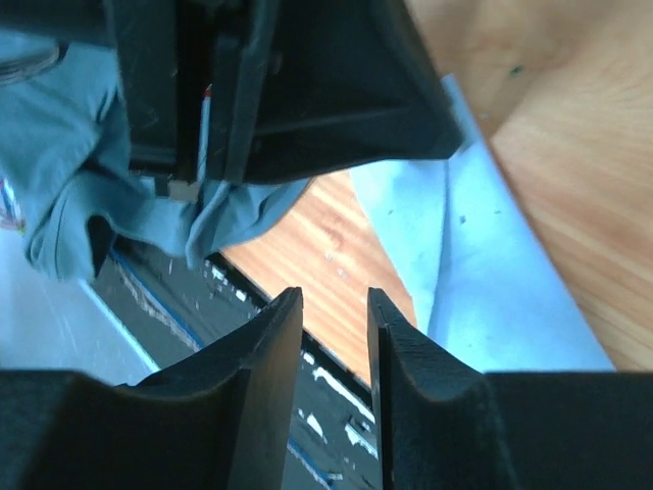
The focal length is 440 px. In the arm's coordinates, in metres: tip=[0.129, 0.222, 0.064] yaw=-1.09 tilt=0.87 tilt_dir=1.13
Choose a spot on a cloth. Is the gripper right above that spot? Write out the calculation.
Cloth: at (497, 311)
Going straight down, the gripper lands at: (406, 268)
Gap right in the picture ≈ 0.041 m
Gap up in the picture ≈ -0.011 m
Picture right, in the arm's axes = (cos(yaw), sin(yaw)) = (cos(-1.09), sin(-1.09)) = (0.462, -0.887)
Picture up, in the arm's axes = (-sin(yaw), cos(yaw)) = (0.887, 0.462)
Move = gap right × picture right + gap up × picture up = 0.041 × (0.462, -0.887) + (-0.011) × (0.887, 0.462) = (0.009, -0.041) m
Target = tip + move = (0.129, 0.222) + (0.009, -0.041) = (0.138, 0.181) m
Distance to move = √(0.009² + (-0.041)²) = 0.042 m
Lined up (within 0.02 m)? 0.042 ≥ 0.02, so no
